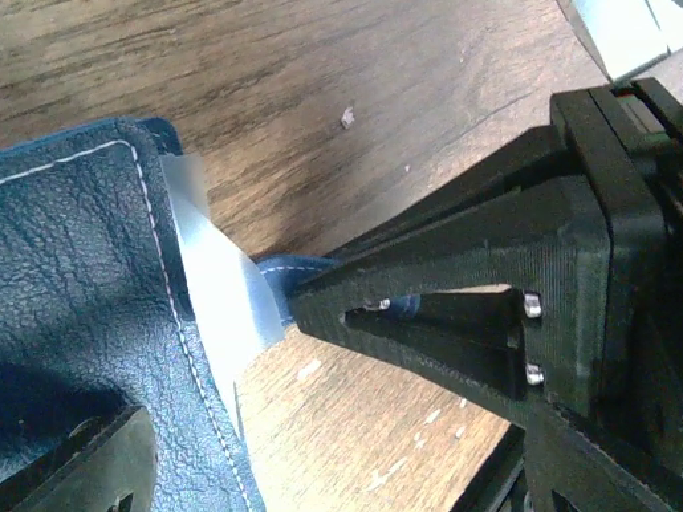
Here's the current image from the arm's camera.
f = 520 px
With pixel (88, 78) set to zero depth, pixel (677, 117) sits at 0.021 metres.
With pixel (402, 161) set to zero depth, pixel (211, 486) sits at -0.042 metres.
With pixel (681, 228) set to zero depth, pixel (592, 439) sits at -0.020 metres.
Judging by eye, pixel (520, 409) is 0.126 metres from the camera.
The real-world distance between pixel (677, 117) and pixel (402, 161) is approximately 0.080 metres.
